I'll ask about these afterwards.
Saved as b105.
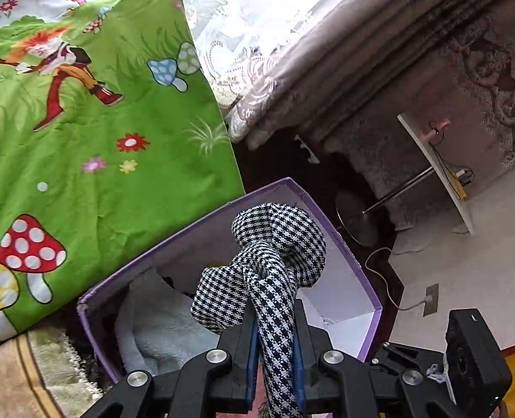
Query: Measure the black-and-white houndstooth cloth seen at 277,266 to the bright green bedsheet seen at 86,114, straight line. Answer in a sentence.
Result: The distance is about 0.270 meters.
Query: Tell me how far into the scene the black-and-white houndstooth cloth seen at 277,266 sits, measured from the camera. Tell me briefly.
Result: Close to 0.107 meters.
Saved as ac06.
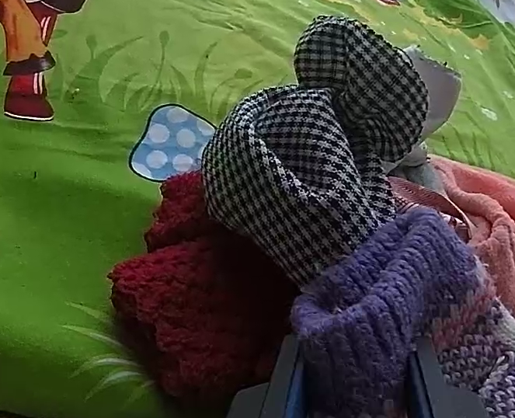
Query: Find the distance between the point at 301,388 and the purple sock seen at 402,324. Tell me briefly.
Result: About 0.028 meters.
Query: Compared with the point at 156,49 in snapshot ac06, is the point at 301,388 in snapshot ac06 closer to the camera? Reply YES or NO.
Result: YES
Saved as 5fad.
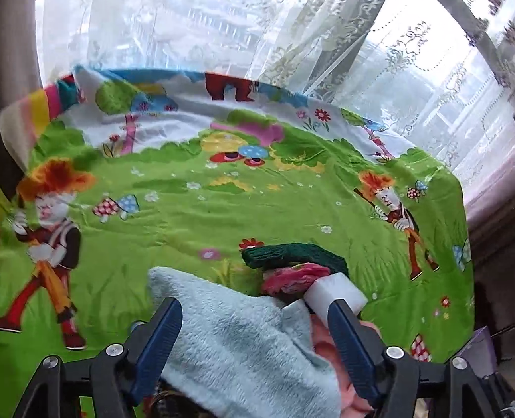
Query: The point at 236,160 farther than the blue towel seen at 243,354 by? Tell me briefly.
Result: Looks like 0.263 meters.
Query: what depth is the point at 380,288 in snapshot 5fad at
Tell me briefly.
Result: Close to 0.318 meters.
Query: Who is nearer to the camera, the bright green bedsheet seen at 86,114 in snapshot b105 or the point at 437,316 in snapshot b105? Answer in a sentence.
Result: The nearer one is the bright green bedsheet seen at 86,114 in snapshot b105.
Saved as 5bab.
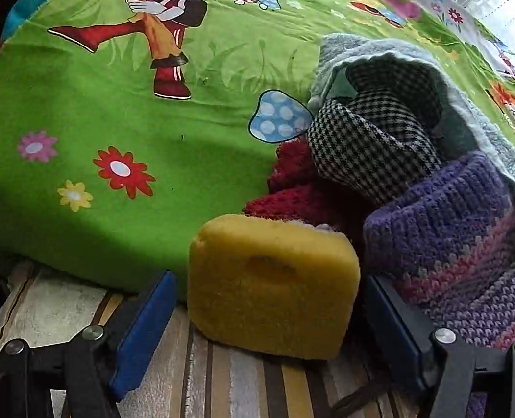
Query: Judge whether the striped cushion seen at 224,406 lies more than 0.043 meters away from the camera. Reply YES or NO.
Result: YES
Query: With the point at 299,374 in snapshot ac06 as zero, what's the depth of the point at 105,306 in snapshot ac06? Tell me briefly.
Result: Around 0.078 meters, I think.
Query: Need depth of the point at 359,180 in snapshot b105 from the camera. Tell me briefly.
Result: 1.798 meters from the camera.
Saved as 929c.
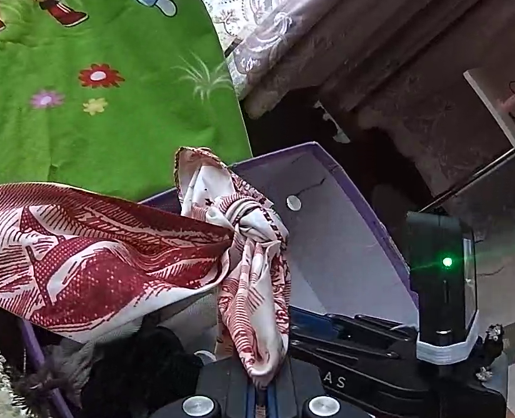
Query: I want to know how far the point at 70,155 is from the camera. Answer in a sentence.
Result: The camera is 0.220 meters from the point at 70,155.
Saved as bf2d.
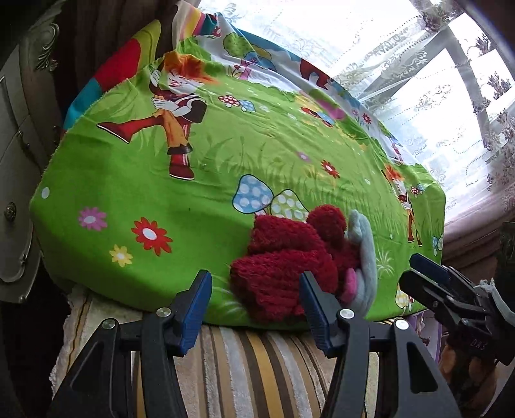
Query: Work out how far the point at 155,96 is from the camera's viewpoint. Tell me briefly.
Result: Maybe 0.211 meters.
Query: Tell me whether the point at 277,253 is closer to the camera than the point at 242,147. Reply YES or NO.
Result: YES
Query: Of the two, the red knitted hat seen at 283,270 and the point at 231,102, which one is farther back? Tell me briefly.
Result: The point at 231,102, I'd say.
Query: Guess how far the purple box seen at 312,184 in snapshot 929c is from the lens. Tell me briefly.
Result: Around 0.398 meters.
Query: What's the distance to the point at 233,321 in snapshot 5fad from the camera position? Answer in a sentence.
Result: That's 0.156 meters.
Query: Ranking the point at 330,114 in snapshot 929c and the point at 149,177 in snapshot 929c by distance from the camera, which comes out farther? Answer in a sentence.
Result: The point at 330,114 in snapshot 929c is further.
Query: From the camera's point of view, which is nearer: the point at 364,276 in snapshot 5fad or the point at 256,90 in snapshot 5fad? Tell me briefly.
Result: the point at 364,276 in snapshot 5fad
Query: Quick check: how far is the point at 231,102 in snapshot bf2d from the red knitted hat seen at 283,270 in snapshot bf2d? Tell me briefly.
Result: Best guess: 0.265 meters.
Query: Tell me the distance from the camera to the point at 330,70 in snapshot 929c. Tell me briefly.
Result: Depth: 1.605 meters.
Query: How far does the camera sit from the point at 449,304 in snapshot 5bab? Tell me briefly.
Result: 0.096 meters, roughly.
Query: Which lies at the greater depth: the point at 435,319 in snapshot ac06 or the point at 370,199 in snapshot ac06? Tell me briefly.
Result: The point at 370,199 in snapshot ac06, by depth.
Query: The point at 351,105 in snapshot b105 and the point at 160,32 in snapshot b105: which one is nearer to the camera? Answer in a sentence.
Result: The point at 160,32 in snapshot b105 is in front.
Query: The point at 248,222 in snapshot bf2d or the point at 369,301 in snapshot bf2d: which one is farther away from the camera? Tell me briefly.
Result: Probably the point at 248,222 in snapshot bf2d.
